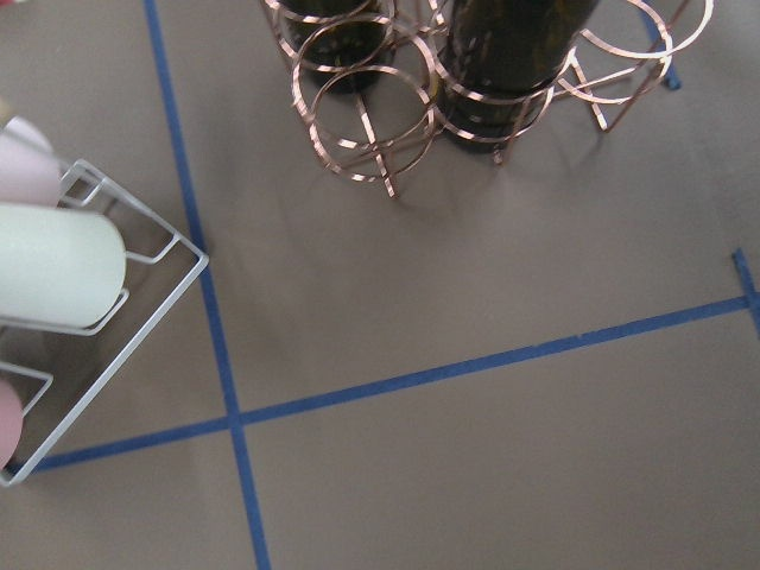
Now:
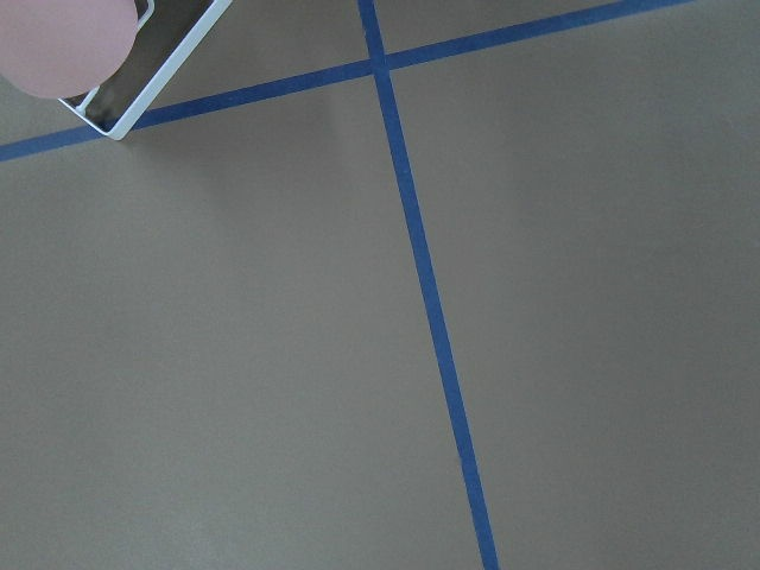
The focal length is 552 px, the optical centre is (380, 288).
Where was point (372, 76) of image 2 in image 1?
[228, 430]
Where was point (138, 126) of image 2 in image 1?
[36, 470]
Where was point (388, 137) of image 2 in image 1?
[240, 482]
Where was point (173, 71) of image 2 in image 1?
[68, 426]
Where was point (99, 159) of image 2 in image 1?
[3, 497]
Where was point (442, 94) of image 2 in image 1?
[285, 446]
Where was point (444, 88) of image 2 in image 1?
[287, 441]
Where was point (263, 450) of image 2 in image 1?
out of view
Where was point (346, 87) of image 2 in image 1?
[207, 439]
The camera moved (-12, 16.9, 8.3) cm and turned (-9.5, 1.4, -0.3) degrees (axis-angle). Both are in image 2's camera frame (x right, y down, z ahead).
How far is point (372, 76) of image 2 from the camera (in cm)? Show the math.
Same point in image 1: (228, 430)
Lens distortion: small
Without the rotation = (228, 430) rotated by (9.5, -1.4, 0.3) degrees = (217, 335)
Parallax in y = 335 − 76 = 259 px
Pixels from centre = 335 − 288 = 47 px
Depth = (focal length × move down − pixels from centre × move ahead) / parallax = (552 × 16.9 − 47 × 8.3) / 259 = (9328.8 − 390.1) / 259 = 8938.7 / 259 = 34.5 cm
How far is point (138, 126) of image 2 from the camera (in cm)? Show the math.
Same point in image 1: (36, 470)
Lens distortion: small
Without the rotation = (36, 470) rotated by (9.5, -1.4, 0.3) degrees = (30, 373)
Parallax in y = 373 − 126 = 247 px
Pixels from centre = 373 − 288 = 85 px
Depth = (focal length × move down − pixels from centre × move ahead) / parallax = (552 × 16.9 − 85 × 8.3) / 247 = (9328.8 − 705.5) / 247 = 8623.3 / 247 = 34.9 cm
